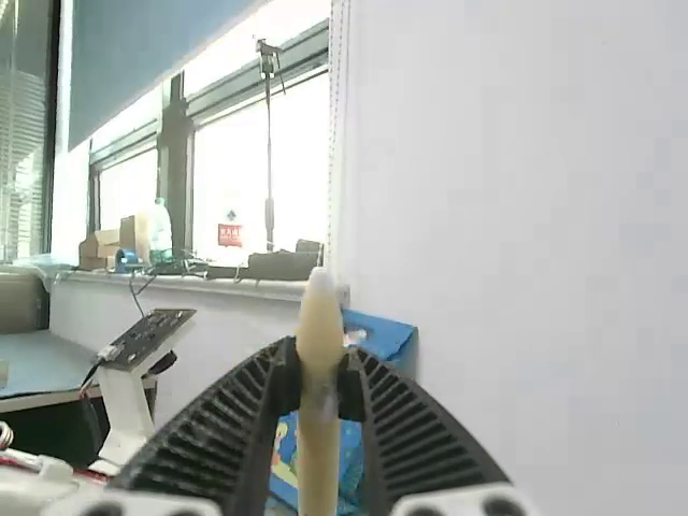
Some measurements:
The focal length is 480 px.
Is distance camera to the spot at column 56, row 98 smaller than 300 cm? yes
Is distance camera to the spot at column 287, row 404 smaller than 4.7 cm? no
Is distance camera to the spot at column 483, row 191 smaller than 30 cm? no
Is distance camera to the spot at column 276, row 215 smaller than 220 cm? yes
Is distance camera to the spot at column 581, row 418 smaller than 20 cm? no
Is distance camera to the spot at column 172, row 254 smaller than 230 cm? yes
